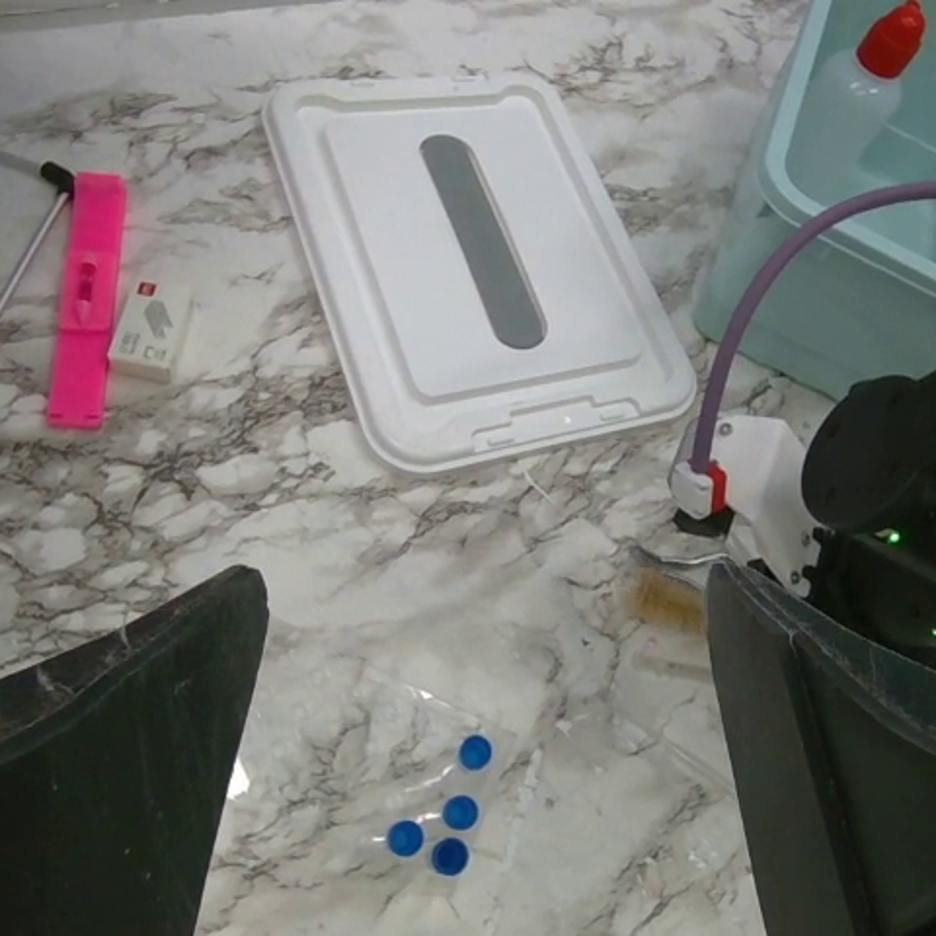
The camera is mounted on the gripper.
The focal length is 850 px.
<question>If the pink bar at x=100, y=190 and the lid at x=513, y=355 were packed in a box in reverse order from how the photo shows them, which side would the pink bar be on, right or left?</question>
<answer>Right.</answer>
<question>Which side of centre, right or left, is the only one the pink bar is present in?</question>
<answer>Left.</answer>
